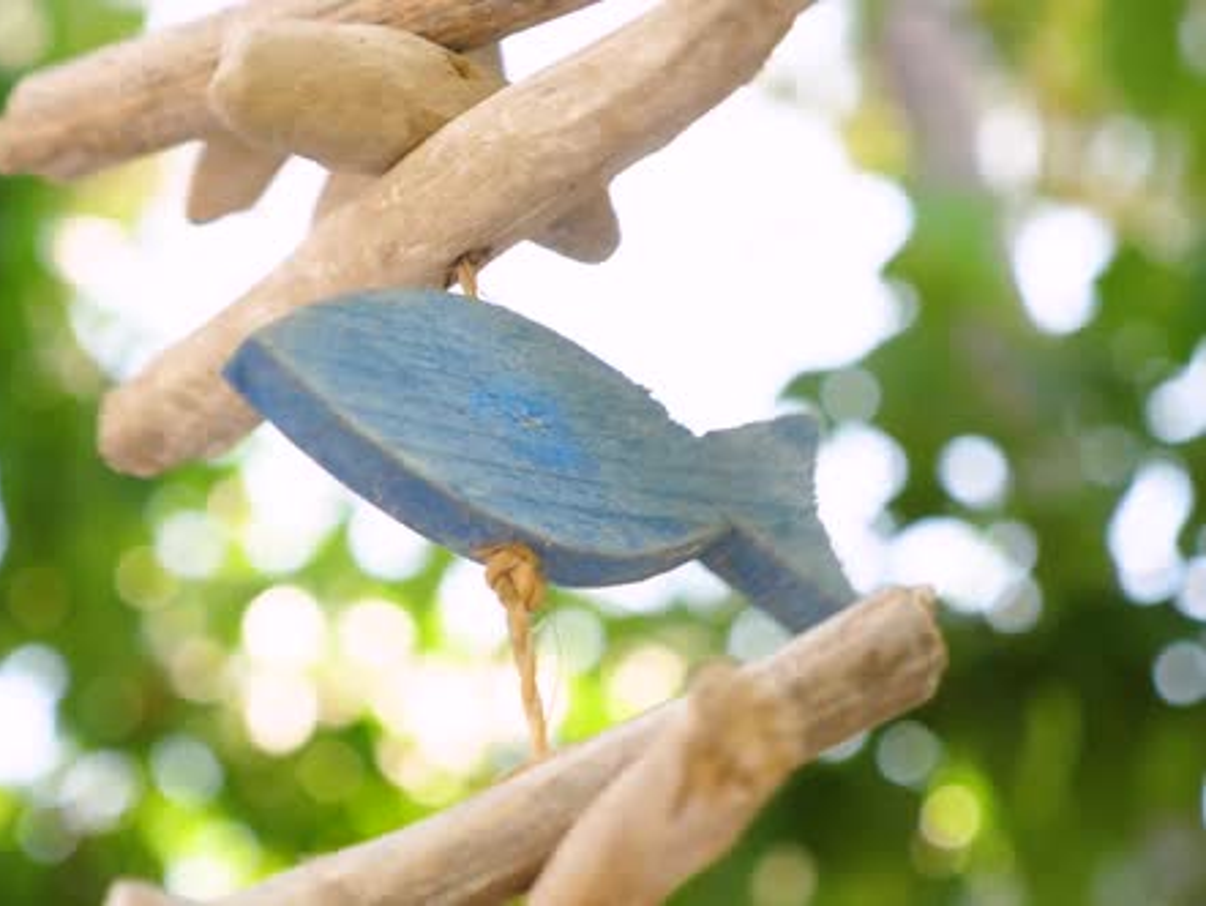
Estimate the actual length of the blue wooden fish @ (541, 448).
around 88 mm
Does the blue wooden fish @ (541, 448) surpass 14 mm in width? Reply YES or NO.
YES
